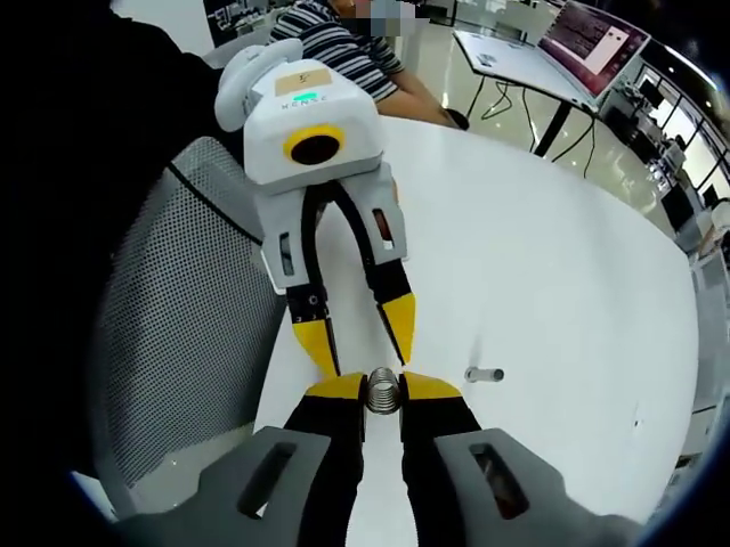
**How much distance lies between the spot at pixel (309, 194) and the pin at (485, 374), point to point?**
about 7.8 in

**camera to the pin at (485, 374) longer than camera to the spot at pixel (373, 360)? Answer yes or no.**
no

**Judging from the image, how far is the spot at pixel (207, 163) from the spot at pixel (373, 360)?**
about 9.4 in

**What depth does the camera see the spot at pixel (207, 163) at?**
about 6.0 in

